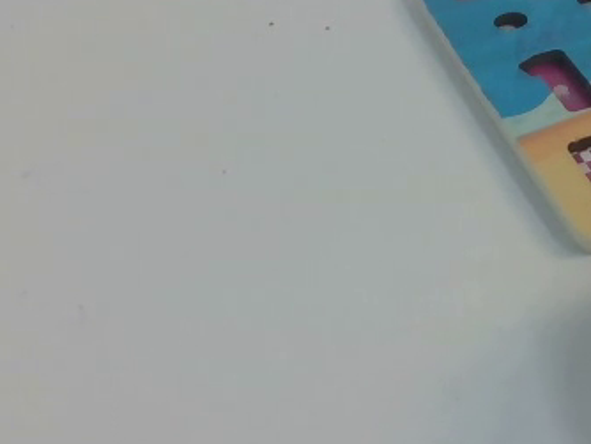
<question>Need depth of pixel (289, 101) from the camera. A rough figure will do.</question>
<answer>Approximately 44 cm.</answer>
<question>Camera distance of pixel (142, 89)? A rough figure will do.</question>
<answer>Approximately 46 cm.</answer>
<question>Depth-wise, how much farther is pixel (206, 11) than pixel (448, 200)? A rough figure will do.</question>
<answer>Approximately 12 cm.</answer>
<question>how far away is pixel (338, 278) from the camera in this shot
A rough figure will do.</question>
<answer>Approximately 36 cm.</answer>
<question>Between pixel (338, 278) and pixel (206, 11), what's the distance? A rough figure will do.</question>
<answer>Approximately 19 cm.</answer>
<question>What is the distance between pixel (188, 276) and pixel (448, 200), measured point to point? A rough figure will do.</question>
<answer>Approximately 9 cm.</answer>
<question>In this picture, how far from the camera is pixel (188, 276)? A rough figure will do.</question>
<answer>Approximately 37 cm.</answer>
